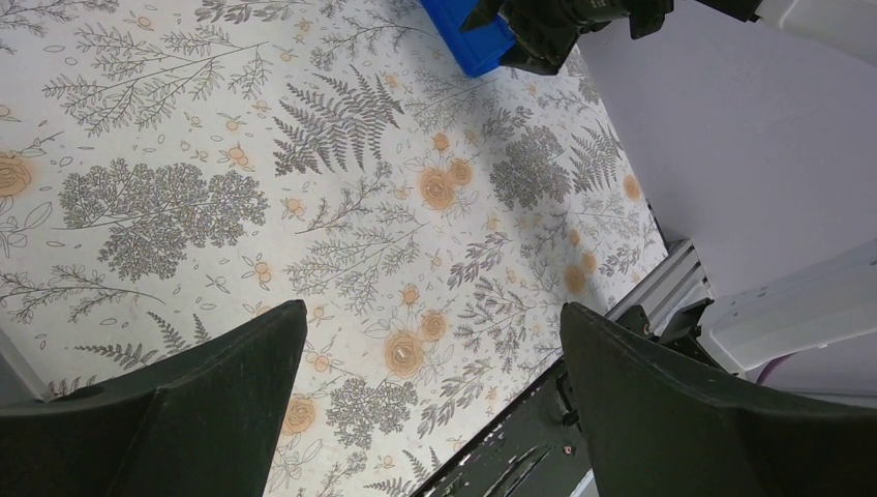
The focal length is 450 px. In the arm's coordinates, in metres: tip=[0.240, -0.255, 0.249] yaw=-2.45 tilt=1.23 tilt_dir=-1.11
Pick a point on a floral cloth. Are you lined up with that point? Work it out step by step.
Floral cloth: at (263, 157)
Going straight down, the gripper lands at: (264, 351)
Gap right in the picture ≈ -0.020 m
Gap up in the picture ≈ 0.158 m
Picture right, in the arm's axes = (cos(yaw), sin(yaw)) = (cos(-2.45), sin(-2.45)) = (-0.770, -0.638)
Picture up, in the arm's axes = (-sin(yaw), cos(yaw)) = (0.638, -0.770)
Move = gap right × picture right + gap up × picture up = -0.020 × (-0.770, -0.638) + 0.158 × (0.638, -0.770) = (0.116, -0.109) m
New position = tip + move = (0.240, -0.255) + (0.116, -0.109) = (0.356, -0.364) m
Distance to move = √(0.116² + (-0.109)²) = 0.159 m
Lined up (within 0.02 m)? 0.159 ≥ 0.02, so no
